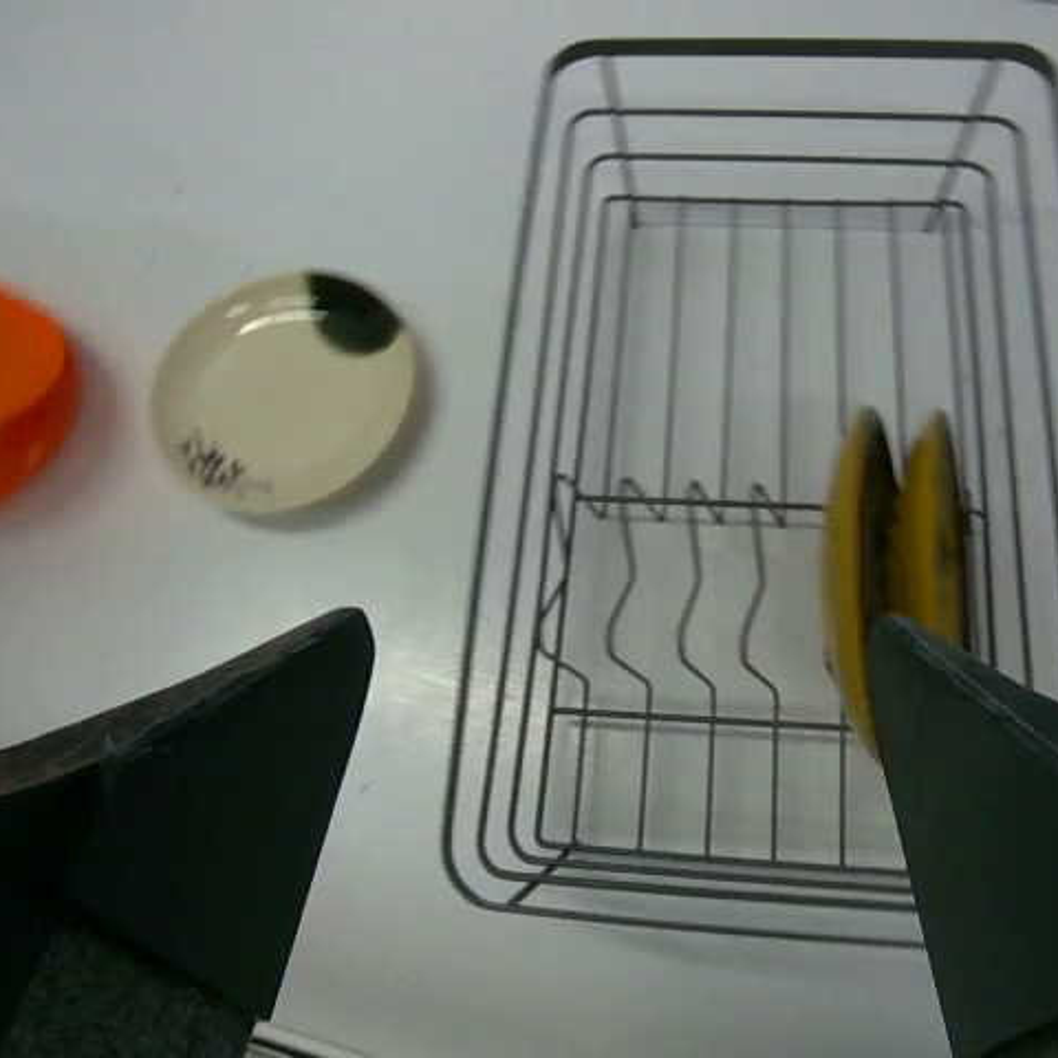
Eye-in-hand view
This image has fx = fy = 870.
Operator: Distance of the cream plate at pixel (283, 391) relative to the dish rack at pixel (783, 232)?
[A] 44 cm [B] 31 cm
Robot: [B]
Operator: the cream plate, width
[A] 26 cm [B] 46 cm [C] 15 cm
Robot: [C]
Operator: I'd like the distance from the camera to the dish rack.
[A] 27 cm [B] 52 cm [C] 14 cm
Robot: [B]
